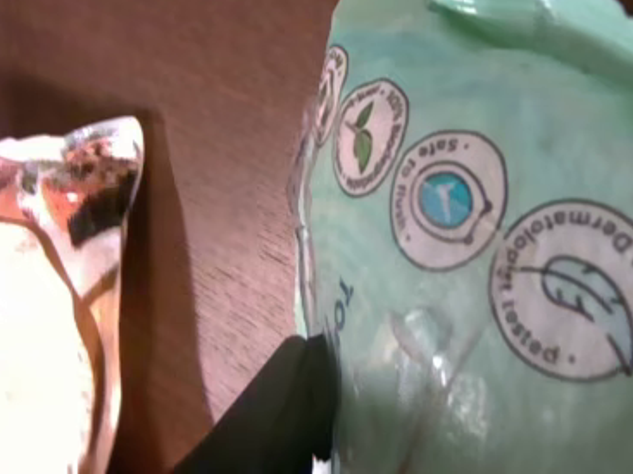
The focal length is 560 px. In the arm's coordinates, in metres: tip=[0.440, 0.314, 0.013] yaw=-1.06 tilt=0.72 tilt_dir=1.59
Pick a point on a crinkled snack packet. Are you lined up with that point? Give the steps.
Crinkled snack packet: at (28, 197)
Going straight down, the gripper lands at: (454, 328)
Gap right in the picture: about -0.155 m
Gap up in the picture: about 0.012 m
Picture right, in the arm's axes = (cos(yaw), sin(yaw)) = (cos(-1.06), sin(-1.06)) = (0.489, -0.872)
Picture up, in the arm's axes = (-sin(yaw), cos(yaw)) = (0.872, 0.489)
Move = gap right * picture right + gap up * picture up = -0.155 * (0.489, -0.872) + 0.012 * (0.872, 0.489) = (-0.065, 0.141) m
New position = tip + move = (0.440, 0.314) + (-0.065, 0.141) = (0.375, 0.455) m
Length of the move = sqrt((-0.065)^2 + 0.141^2) = 0.155 m
Lined up (within 0.02 m)? 0.155 >= 0.02, so no
